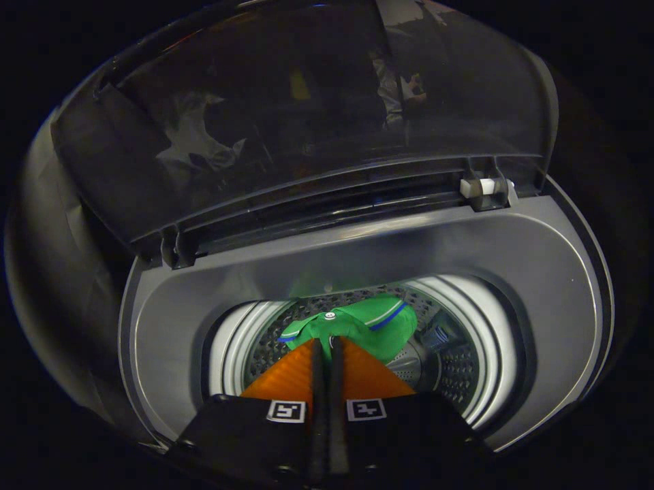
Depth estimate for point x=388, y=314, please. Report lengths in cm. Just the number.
16.0

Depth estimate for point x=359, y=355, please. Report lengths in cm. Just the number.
11.3

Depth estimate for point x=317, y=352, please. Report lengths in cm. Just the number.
11.6

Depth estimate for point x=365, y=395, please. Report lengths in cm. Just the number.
7.2

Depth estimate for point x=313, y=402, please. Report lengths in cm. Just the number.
6.9

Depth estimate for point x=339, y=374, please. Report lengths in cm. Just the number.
9.1

